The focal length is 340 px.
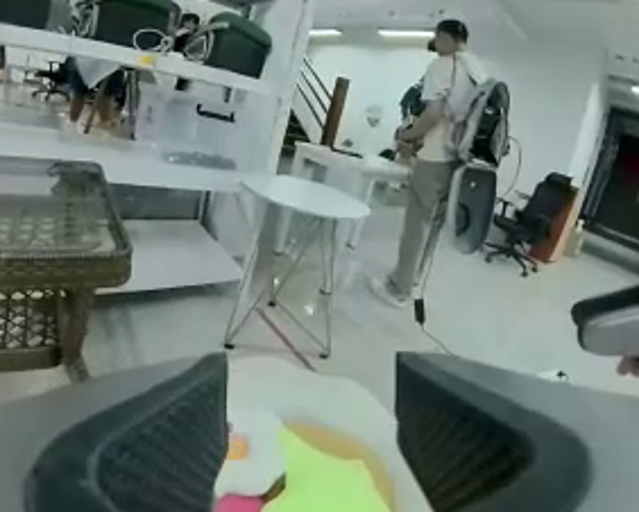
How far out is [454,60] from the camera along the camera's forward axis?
168.4 centimetres

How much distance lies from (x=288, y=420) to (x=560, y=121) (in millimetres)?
4593

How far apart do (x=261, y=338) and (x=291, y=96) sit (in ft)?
3.560

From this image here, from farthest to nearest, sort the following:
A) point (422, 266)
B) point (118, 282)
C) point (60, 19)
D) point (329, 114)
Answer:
1. point (329, 114)
2. point (422, 266)
3. point (60, 19)
4. point (118, 282)

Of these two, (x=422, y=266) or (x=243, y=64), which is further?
(x=422, y=266)

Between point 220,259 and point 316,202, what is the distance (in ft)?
2.435

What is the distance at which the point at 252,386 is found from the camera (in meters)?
0.934

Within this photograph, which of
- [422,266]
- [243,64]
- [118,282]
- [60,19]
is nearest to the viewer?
[118,282]

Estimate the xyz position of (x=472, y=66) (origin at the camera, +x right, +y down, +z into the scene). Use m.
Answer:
(0.893, -1.053, 1.666)

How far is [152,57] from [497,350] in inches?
87.53

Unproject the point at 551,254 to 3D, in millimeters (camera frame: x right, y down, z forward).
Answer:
(2928, 81, 3912)

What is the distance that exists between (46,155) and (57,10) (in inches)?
19.93

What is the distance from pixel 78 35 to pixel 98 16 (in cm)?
14.1

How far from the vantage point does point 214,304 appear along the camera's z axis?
5.458 ft

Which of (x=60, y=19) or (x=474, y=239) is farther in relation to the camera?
(x=474, y=239)

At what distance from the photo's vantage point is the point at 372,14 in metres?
4.703

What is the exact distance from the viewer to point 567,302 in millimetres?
2850

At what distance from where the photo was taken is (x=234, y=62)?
1.173 meters

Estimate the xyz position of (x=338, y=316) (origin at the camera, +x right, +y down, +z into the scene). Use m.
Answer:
(0.104, 0.328, 1.880)

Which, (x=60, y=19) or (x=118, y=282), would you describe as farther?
(x=60, y=19)

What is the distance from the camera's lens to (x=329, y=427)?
0.896 metres

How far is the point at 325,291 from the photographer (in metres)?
2.064

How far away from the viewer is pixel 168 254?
1.612 m
